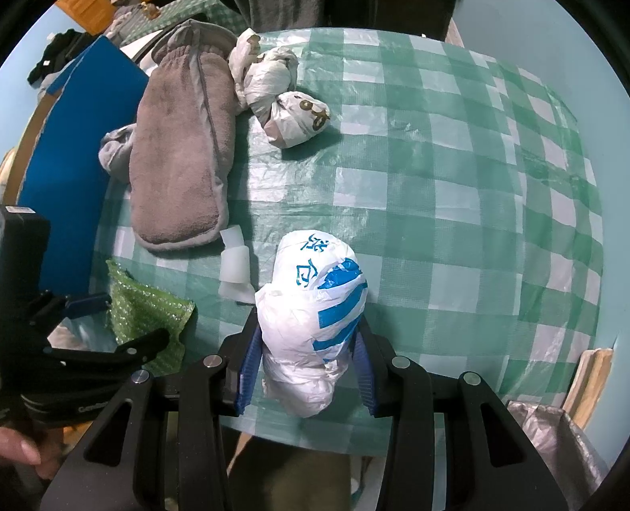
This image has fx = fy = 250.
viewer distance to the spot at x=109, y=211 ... 19 cm.
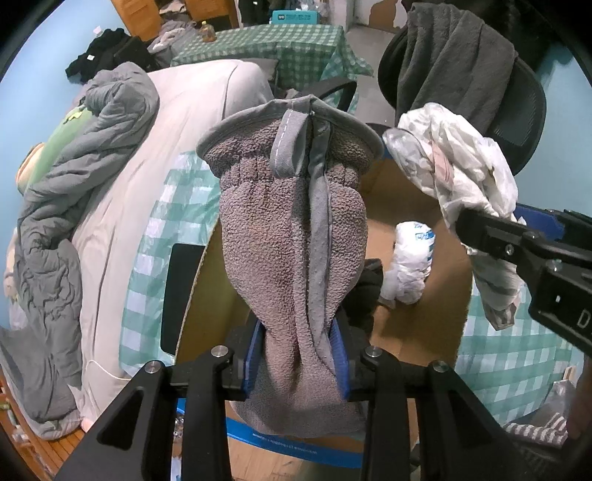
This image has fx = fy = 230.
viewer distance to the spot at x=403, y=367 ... 7 cm.
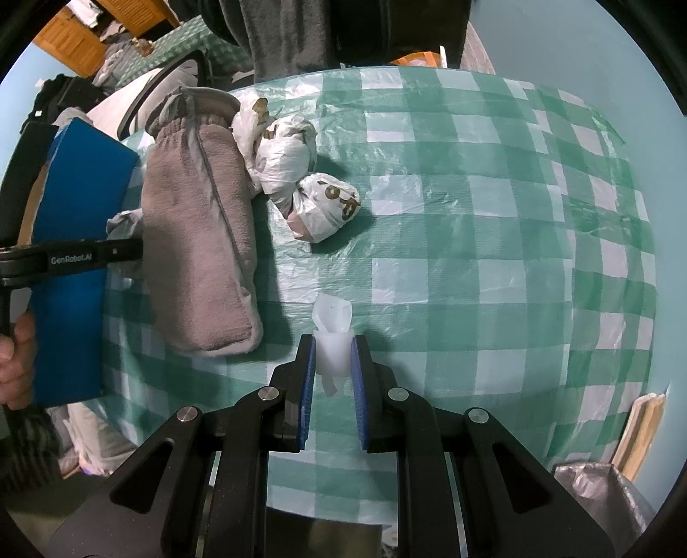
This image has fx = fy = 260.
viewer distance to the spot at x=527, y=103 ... 15 cm.
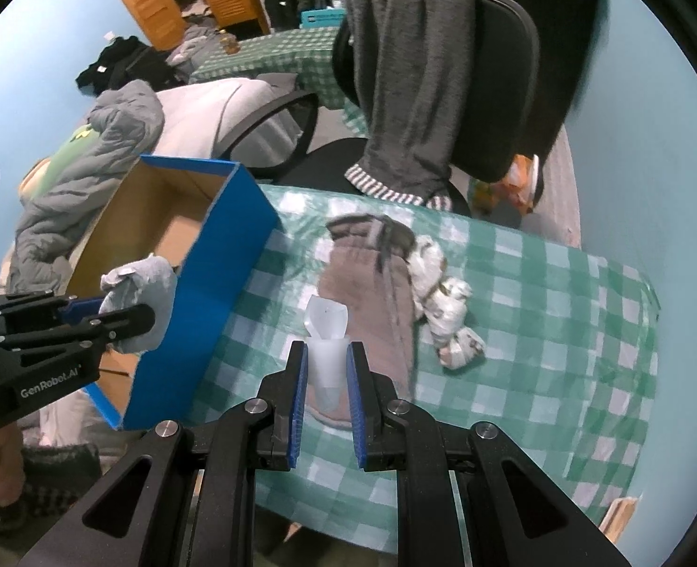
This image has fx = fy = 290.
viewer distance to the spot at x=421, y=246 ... 28 cm.
